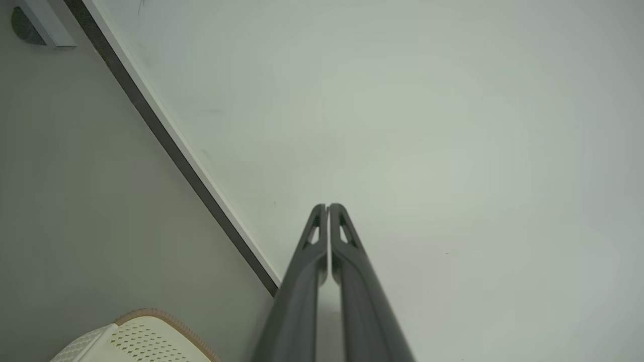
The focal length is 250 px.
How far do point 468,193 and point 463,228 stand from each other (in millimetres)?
105

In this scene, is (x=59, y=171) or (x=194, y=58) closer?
(x=59, y=171)

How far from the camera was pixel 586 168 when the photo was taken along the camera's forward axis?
54.4 centimetres

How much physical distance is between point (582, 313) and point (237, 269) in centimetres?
108.7

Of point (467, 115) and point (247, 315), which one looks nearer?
point (467, 115)

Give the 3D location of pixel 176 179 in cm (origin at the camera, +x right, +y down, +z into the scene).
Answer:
(-39.0, -3.4, 64.7)

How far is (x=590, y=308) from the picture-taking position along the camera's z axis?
705 mm

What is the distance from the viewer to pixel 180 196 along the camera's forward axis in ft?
2.105

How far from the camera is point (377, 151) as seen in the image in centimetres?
59.2

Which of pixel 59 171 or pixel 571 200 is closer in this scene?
pixel 59 171

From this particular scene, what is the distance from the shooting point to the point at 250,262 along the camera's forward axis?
2.599 ft

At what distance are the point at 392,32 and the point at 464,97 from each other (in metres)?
0.206

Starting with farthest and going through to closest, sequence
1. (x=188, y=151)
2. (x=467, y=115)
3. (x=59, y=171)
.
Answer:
1. (x=188, y=151)
2. (x=467, y=115)
3. (x=59, y=171)

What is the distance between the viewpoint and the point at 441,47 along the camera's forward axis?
483 millimetres

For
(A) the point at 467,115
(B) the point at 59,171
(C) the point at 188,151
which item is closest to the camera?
(B) the point at 59,171

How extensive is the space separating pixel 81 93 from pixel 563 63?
3.261 feet

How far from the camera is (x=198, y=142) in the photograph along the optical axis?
636 millimetres

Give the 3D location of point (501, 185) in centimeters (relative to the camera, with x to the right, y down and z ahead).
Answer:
(44.0, -1.8, 59.2)

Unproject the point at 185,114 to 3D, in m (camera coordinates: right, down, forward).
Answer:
(-0.344, -0.196, 0.605)

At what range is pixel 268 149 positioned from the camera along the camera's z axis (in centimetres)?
62.2

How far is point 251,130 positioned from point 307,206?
0.248 meters

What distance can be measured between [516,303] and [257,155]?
898 mm

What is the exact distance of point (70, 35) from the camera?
0.470 meters
